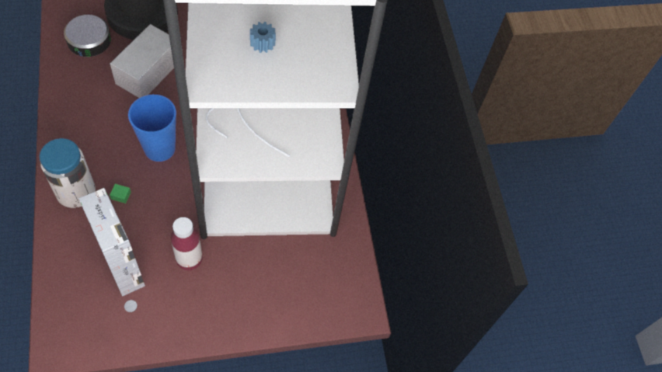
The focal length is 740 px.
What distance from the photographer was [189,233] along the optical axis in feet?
3.831

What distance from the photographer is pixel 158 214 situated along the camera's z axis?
1.315 m

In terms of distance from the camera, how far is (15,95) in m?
2.420

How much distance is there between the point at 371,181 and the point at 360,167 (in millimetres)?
145

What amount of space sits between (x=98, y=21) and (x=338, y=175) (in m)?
0.647

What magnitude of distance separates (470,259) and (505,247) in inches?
6.56

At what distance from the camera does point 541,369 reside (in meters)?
2.125

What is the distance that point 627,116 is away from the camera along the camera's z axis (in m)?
2.594

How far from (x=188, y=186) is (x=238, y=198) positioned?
0.319 ft

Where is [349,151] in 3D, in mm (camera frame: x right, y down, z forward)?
(26, -50, 1070)

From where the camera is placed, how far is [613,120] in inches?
101.59

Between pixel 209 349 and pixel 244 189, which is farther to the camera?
pixel 244 189

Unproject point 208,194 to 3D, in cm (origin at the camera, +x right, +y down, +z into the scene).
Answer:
(-21.9, 1.5, 133.0)

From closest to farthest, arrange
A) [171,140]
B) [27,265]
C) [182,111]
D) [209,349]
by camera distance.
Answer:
[182,111] → [209,349] → [171,140] → [27,265]

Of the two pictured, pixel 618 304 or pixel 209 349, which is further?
pixel 618 304

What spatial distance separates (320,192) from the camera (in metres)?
1.352

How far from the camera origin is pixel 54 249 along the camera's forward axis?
4.154 feet
